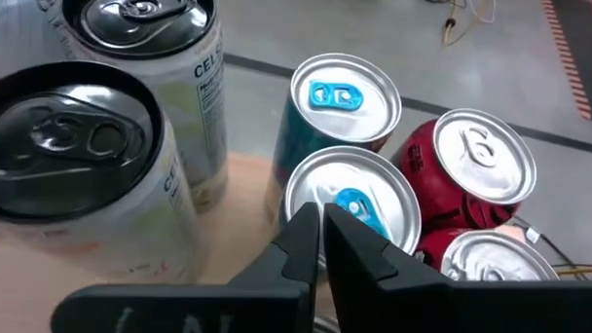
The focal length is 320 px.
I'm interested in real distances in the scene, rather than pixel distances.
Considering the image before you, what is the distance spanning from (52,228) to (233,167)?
185mm

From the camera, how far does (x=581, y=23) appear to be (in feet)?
7.881

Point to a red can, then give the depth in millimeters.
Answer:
[478, 153], 152 millimeters

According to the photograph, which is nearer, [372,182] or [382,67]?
[372,182]

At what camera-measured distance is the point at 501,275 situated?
0.384 feet

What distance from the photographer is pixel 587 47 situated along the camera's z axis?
7.433 feet

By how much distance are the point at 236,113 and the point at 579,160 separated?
186.4 centimetres

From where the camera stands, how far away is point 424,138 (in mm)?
159

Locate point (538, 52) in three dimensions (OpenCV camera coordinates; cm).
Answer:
(167.0, -78.5, 214.5)

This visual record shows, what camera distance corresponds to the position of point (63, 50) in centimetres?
13.7

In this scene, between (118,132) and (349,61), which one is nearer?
(118,132)

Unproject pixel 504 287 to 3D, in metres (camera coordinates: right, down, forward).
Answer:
(0.023, 0.013, 0.034)

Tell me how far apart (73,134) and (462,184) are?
148 mm

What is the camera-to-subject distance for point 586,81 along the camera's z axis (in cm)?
207.2

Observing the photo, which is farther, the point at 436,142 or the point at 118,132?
the point at 436,142

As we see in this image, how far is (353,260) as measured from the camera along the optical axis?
7.0 centimetres

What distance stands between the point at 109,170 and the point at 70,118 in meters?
0.020

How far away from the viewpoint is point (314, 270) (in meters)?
0.064
